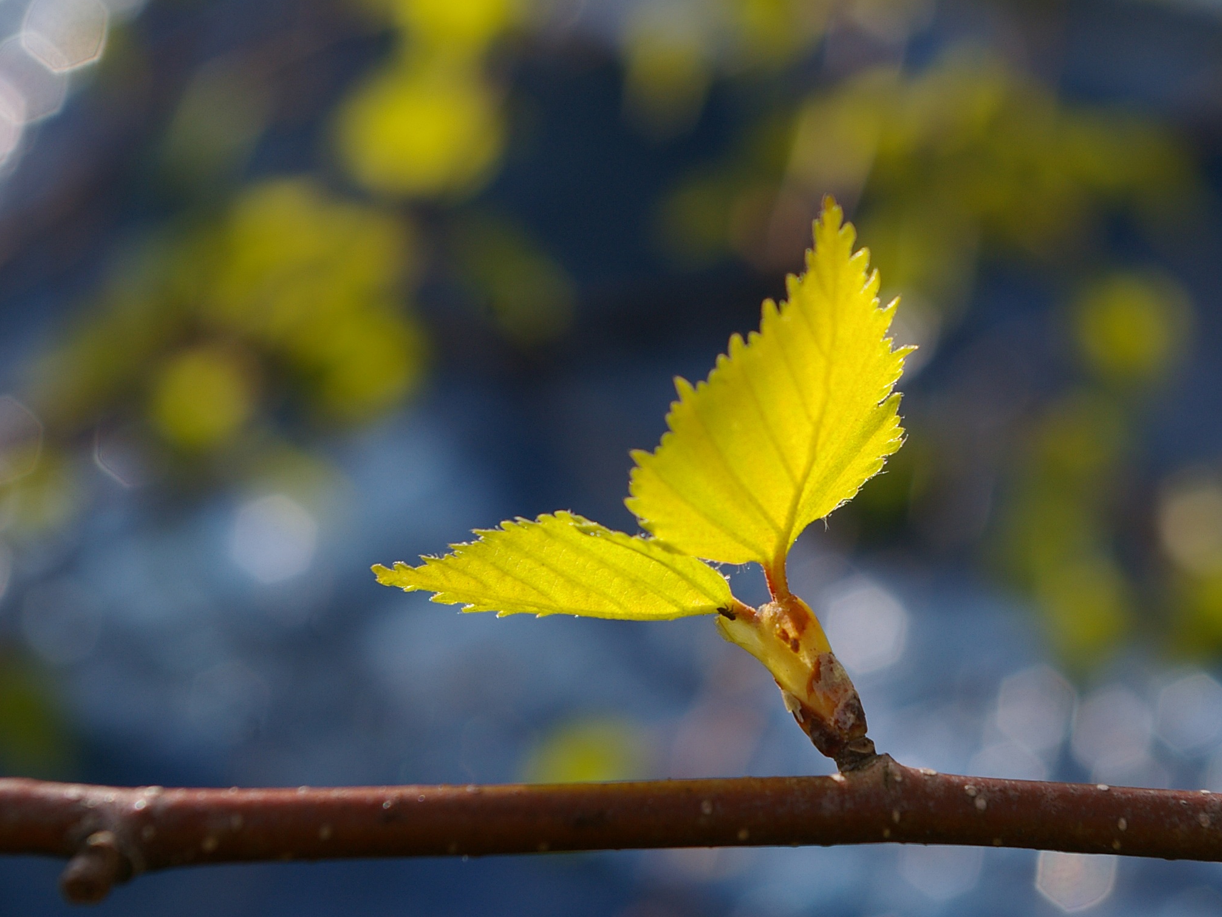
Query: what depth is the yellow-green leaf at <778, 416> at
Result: About 7.8cm
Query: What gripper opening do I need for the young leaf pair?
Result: About 2.0cm
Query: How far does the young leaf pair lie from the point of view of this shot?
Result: About 7.9cm
